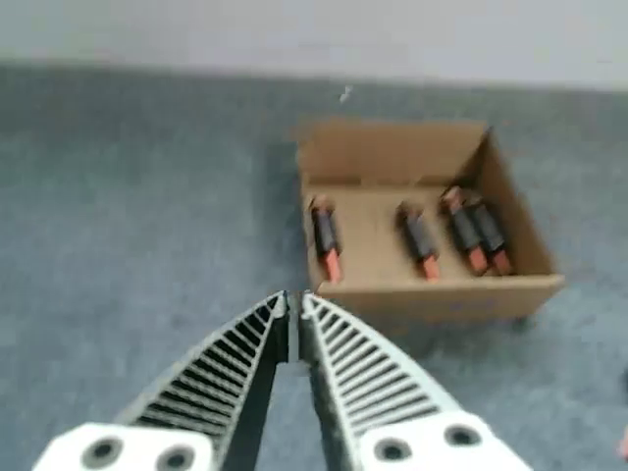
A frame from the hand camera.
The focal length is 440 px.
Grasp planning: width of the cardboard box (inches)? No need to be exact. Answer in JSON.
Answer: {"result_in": 6}
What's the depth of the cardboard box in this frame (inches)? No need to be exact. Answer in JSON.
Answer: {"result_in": 14}
